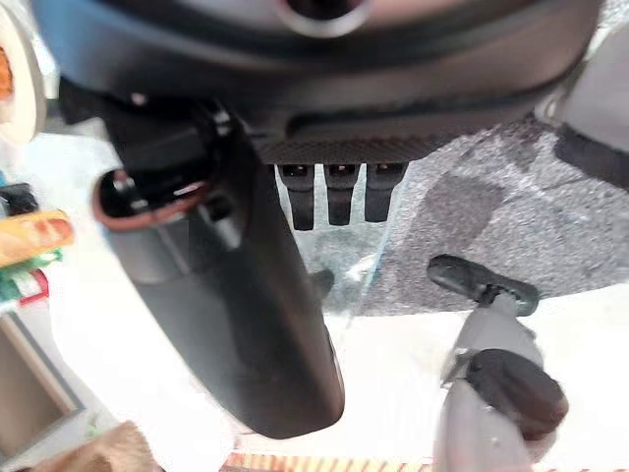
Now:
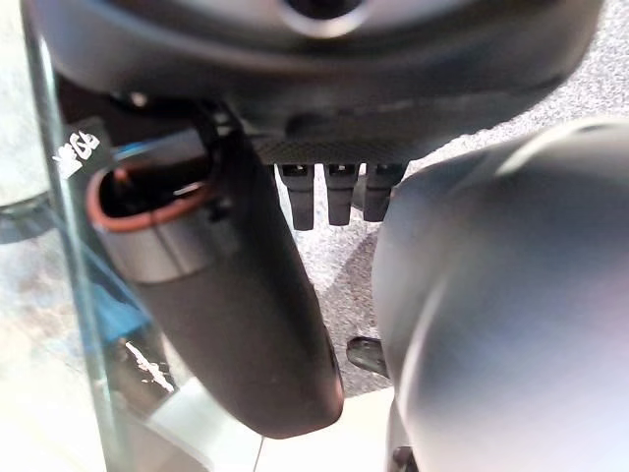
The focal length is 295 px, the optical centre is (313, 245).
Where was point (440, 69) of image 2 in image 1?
on the gripper
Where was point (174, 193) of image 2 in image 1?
on the gripper
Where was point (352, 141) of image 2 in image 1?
on the gripper
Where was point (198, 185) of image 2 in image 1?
on the gripper
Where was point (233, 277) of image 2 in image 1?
on the gripper
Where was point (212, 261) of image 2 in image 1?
on the gripper
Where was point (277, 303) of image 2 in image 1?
on the gripper
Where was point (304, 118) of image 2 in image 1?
on the gripper
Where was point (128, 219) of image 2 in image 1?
on the gripper
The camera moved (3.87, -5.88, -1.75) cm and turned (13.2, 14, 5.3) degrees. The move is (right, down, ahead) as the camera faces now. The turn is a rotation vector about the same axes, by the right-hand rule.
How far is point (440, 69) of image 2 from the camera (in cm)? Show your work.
Same point in image 1: it moves with the camera, so can't triangulate
Estimated depth ≈ 4.4 cm
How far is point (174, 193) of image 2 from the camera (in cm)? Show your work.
Same point in image 1: it moves with the camera, so can't triangulate
Estimated depth ≈ 5.9 cm
